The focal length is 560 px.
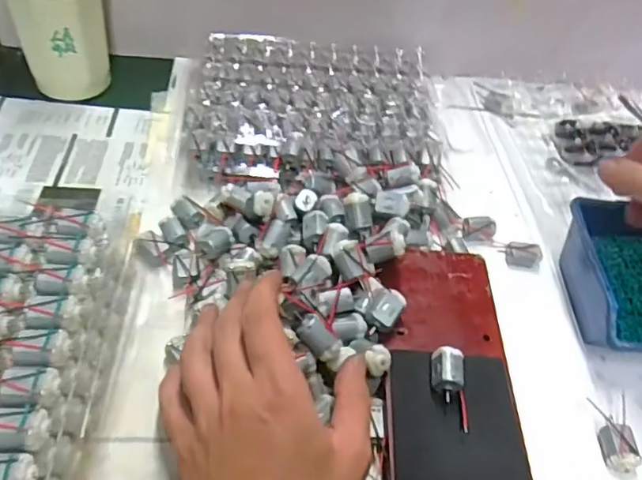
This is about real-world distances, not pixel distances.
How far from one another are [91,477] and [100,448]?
0.02m

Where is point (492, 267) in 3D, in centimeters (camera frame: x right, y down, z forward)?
(14.3, 2.3, 46.2)

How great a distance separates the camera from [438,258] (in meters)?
0.43

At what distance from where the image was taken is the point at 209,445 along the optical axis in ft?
0.92

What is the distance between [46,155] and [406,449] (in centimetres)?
39.0

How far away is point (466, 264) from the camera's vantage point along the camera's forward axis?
1.393ft

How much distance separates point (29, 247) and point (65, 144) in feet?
0.63

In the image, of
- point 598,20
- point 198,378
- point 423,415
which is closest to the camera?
point 198,378

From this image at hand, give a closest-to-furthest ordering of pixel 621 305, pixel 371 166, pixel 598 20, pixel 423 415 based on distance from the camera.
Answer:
pixel 423 415, pixel 621 305, pixel 371 166, pixel 598 20

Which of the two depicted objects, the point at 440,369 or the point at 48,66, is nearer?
the point at 440,369

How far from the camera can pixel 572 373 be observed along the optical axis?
0.41 metres

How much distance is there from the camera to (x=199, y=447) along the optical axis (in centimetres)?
28.4

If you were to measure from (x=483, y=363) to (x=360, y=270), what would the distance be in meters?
0.10

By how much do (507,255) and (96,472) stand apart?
13.48 inches

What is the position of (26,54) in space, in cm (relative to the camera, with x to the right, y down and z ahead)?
(-27.2, -17.2, 51.3)

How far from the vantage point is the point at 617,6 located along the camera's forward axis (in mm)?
577

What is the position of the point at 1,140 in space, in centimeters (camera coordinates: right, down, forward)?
(-28.4, -8.8, 49.4)

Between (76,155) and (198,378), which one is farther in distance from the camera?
(76,155)

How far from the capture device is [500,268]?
1.520 feet

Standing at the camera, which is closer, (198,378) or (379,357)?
(198,378)

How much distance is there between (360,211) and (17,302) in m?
0.23

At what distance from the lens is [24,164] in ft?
1.57

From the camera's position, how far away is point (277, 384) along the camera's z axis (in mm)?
277
